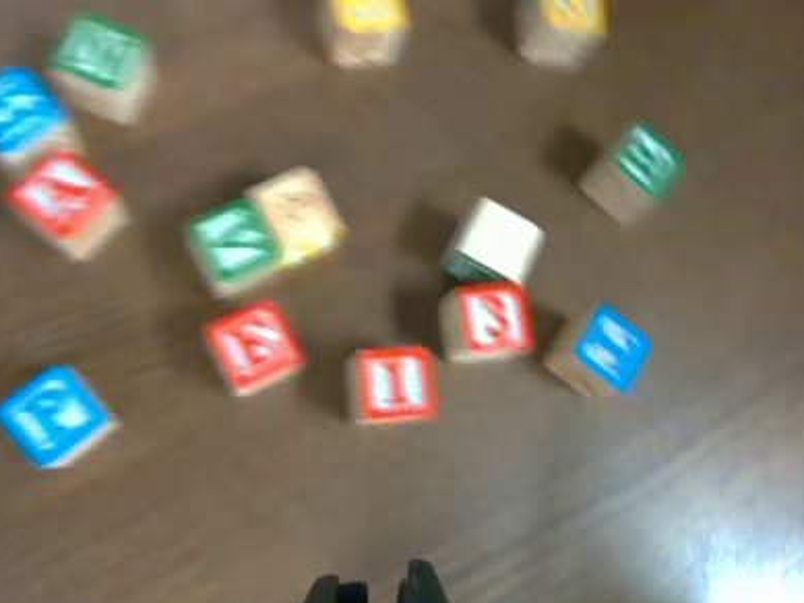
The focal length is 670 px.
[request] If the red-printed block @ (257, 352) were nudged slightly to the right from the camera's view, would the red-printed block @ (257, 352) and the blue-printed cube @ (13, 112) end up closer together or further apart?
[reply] Further apart.
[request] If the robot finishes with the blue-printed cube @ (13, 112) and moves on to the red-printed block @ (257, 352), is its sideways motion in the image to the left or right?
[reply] Right.
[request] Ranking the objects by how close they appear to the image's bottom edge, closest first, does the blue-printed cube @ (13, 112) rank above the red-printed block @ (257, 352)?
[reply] No.
